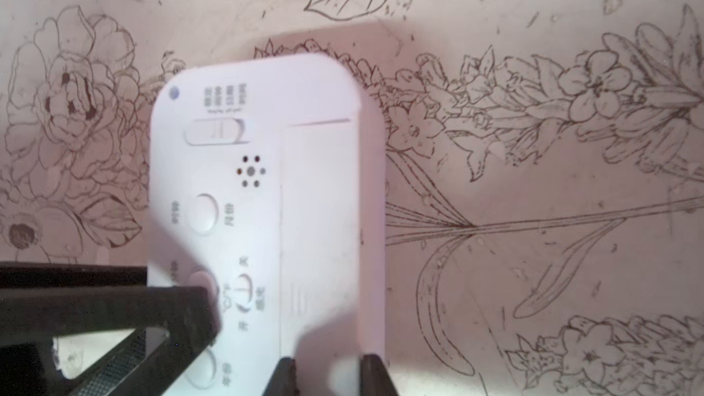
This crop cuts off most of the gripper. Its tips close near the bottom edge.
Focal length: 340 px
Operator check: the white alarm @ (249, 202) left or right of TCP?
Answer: left
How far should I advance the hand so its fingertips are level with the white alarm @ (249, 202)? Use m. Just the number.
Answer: 0.028
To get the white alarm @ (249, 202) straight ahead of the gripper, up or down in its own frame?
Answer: up
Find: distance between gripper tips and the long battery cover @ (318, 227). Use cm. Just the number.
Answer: 3.9
